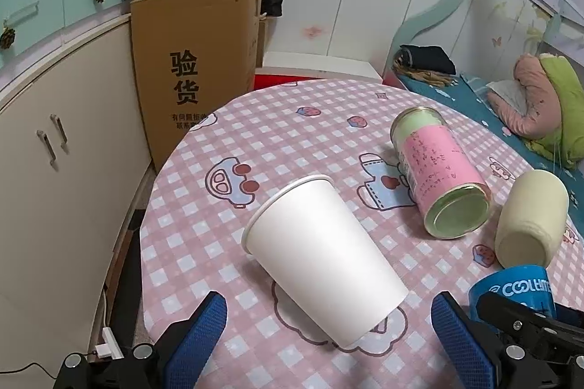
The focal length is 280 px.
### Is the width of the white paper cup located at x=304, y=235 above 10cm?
no

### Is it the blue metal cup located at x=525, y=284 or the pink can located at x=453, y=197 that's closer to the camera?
I'd say the blue metal cup.

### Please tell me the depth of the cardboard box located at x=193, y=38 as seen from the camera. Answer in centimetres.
69.0cm, roughly.

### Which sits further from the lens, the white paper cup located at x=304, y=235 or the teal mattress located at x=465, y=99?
The more distant is the teal mattress.

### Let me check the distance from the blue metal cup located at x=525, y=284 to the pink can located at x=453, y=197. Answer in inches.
It's about 3.5in.

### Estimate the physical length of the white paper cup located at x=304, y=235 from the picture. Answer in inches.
Roughly 3.4in at its longest.

